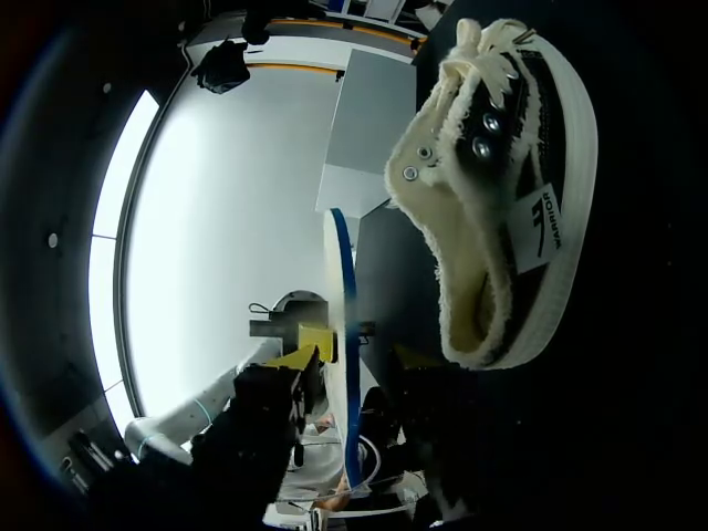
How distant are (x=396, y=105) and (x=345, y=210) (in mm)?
323

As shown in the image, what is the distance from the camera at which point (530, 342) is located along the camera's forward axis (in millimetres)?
96

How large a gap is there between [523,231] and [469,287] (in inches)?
3.13

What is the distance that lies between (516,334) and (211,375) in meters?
1.838

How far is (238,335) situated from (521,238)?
164.5 centimetres

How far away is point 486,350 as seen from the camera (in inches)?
4.05

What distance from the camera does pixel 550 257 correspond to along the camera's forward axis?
80 mm

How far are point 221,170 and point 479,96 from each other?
1793 mm

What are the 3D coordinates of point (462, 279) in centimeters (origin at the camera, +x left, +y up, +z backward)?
(-7.5, -1.1, -15.0)

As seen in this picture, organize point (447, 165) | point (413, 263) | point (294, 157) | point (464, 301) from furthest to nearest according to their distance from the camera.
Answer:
point (294, 157) > point (413, 263) > point (464, 301) > point (447, 165)

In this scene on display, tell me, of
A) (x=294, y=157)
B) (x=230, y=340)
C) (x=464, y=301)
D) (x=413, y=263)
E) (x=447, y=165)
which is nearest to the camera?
(x=447, y=165)

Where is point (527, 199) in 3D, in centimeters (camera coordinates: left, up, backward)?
(-7.3, 2.7, -7.7)

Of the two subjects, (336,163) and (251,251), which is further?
(251,251)

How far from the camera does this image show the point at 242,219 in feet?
4.702

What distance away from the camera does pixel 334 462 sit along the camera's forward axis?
34.08 inches

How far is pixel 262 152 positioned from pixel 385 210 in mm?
1427

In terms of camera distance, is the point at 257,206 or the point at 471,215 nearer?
the point at 471,215

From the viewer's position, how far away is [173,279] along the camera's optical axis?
1.293 m

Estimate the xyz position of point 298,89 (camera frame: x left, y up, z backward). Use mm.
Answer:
(481, 1461, -1508)

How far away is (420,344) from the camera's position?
266 millimetres

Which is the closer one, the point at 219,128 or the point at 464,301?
the point at 464,301

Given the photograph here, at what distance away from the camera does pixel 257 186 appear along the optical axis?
145.9 centimetres

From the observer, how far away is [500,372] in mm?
134
